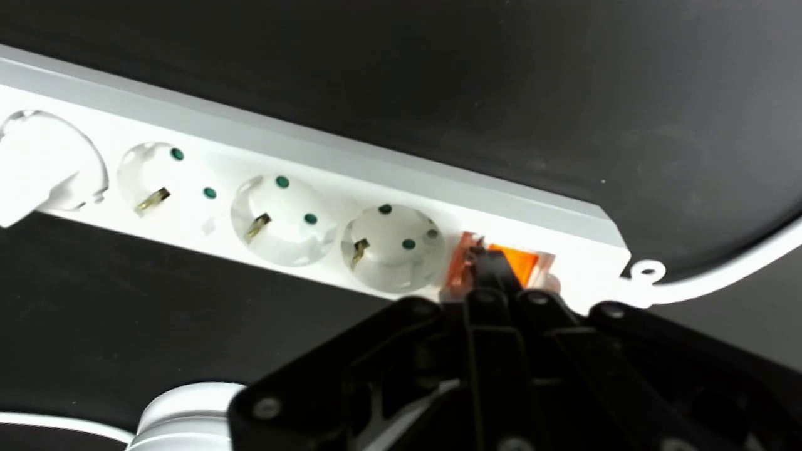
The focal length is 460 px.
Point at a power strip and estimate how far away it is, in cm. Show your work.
Location: (223, 182)
Edge pixels: (283, 272), (320, 131)
Span in pixels = sqrt((320 - 283)**2 + (272 - 131)**2) = 146 px
Physical span ~ 5.9 cm
Depth = focal length * physical span / span in pixels = 460 * 5.9 / 146 = 18.6 cm
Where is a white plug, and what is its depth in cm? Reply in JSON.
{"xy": [54, 177], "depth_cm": 15.6}
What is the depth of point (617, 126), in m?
0.18
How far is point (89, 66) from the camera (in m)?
0.19
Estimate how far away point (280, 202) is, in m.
0.19
